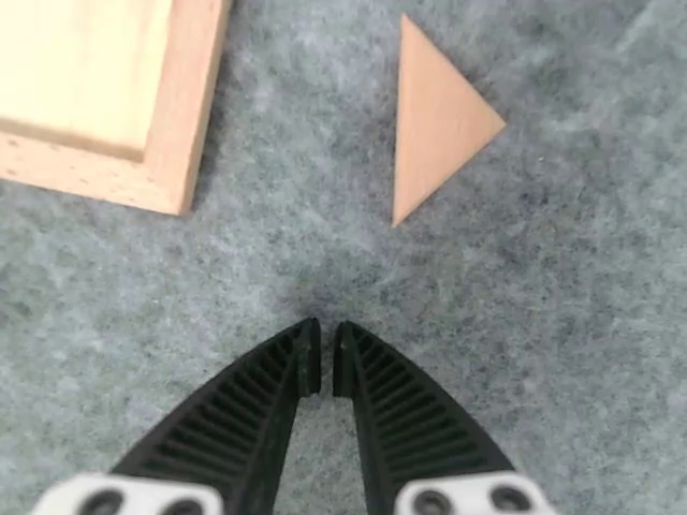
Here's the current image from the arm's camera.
From the lens, the surface at 324,251 is about 12 centimeters away.
The Euclidean distance from the surface at 113,187 to the surface at 276,330 measures 5 centimeters.
The range from the camera to the surface at 438,335 is 13 centimeters.
The straight-line distance between the surface at 324,251 and the surface at 438,335 is 4 centimeters.
Relative to the camera, the surface at 261,27 sits at a depth of 11 centimeters.
The surface at 276,330 sits 12 centimeters from the camera.
Measured from the camera, the surface at 113,187 is 11 centimeters away.
In this image, the depth of the surface at 595,457 is roughly 14 centimeters.
